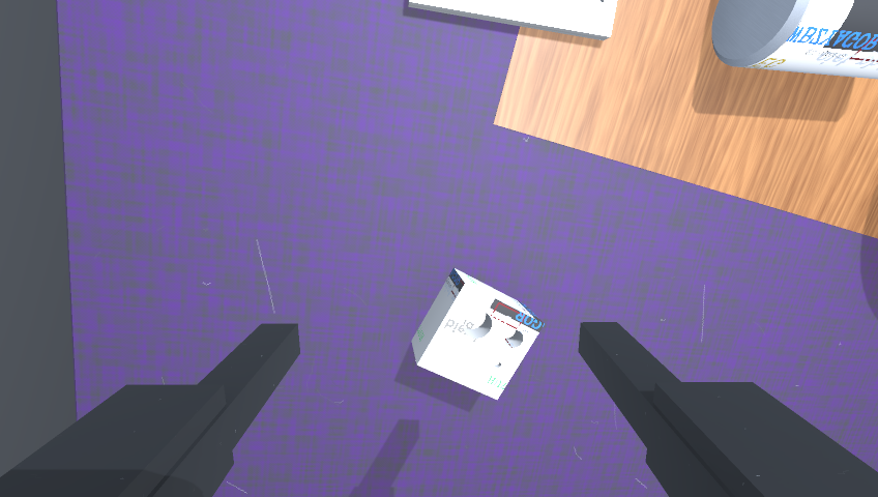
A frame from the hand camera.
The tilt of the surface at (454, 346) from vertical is 90 deg.
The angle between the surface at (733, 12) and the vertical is 0 deg.
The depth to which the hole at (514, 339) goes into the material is 1.4 centimeters.
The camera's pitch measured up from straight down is 17 deg.
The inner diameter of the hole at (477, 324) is 1.9 centimeters.
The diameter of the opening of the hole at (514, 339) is 1.3 centimeters.
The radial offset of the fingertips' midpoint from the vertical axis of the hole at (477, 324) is 6.2 centimeters.
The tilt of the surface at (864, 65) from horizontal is 68 deg.
